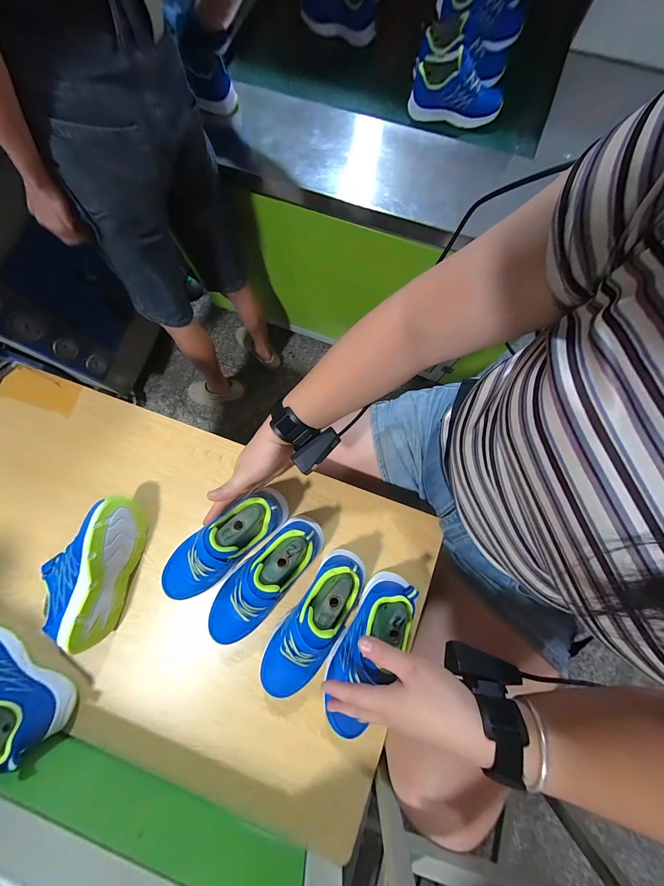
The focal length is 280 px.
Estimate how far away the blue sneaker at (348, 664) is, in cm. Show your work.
Edges: (407, 581), (331, 727)
Actual span across the line of sight ≈ 21.5 cm
Span in the image = √((407 − 331)² + (727 − 581)²) = 165 px
Distance from the camera = focal length × actual span ÷ span in the image = 280 × 21.5 ÷ 165 = 36.5 cm
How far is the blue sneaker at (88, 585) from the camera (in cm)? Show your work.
Edges: (121, 495), (67, 653)
Actual span across the line of sight ≈ 24.0 cm
Span in the image = √((121 − 67)² + (653 − 495)²) = 167 px
Distance from the camera = focal length × actual span ÷ span in the image = 280 × 24.0 ÷ 167 = 40.2 cm
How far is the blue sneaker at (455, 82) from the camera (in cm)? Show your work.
Edges: (408, 99), (503, 99)
Actual span across the line of sight ≈ 21.8 cm
Span in the image = 503 − 408 = 95 px
Distance from the camera = focal length × actual span ÷ span in the image = 280 × 21.8 ÷ 95 = 64.3 cm
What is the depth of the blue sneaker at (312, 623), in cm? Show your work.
Edges: (354, 555), (269, 696)
Actual span across the line of sight ≈ 22.3 cm
Span in the image = √((354 − 269)² + (696 − 555)²) = 165 px
Distance from the camera = focal length × actual span ÷ span in the image = 280 × 22.3 ÷ 165 = 37.8 cm
